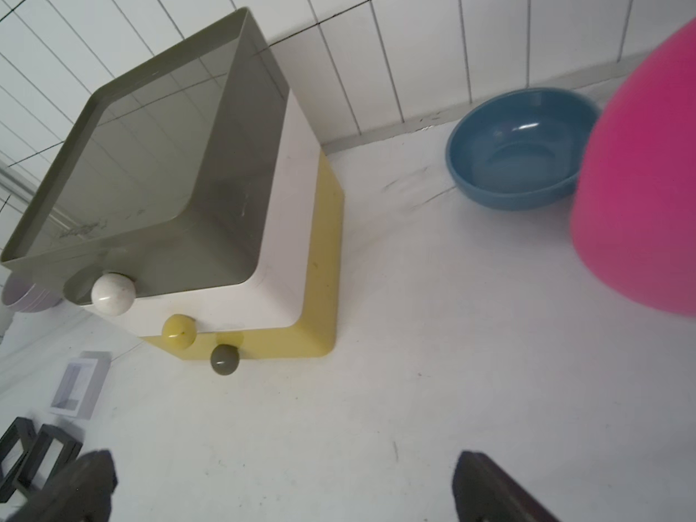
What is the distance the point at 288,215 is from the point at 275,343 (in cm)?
11.2

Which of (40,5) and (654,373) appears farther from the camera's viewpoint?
(40,5)

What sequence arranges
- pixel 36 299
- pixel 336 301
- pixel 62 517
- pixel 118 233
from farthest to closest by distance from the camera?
pixel 36 299, pixel 336 301, pixel 118 233, pixel 62 517

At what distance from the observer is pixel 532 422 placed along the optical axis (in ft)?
0.943

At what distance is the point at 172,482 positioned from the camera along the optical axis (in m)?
0.346

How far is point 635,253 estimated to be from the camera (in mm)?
182

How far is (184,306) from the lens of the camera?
28.1 cm

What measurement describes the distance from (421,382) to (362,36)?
338 mm

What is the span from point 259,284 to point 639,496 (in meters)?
0.259

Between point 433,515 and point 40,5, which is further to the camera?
point 40,5

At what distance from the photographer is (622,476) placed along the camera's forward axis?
10.26 inches

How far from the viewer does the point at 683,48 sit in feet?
0.475

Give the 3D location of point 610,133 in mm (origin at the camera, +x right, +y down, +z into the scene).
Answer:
(102, -48, 169)

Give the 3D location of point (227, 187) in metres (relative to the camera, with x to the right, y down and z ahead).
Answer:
(-0.078, -0.044, 0.229)

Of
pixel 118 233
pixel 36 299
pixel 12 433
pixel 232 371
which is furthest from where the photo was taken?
pixel 36 299

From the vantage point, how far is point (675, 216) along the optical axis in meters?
0.163

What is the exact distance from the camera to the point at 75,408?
1.421 ft

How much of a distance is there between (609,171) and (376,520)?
0.255 meters

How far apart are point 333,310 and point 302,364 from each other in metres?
0.058

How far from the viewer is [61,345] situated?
50.9cm

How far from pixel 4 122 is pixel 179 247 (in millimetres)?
596

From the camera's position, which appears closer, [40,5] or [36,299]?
[40,5]

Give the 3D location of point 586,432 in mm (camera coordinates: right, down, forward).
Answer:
(153, 105, 276)
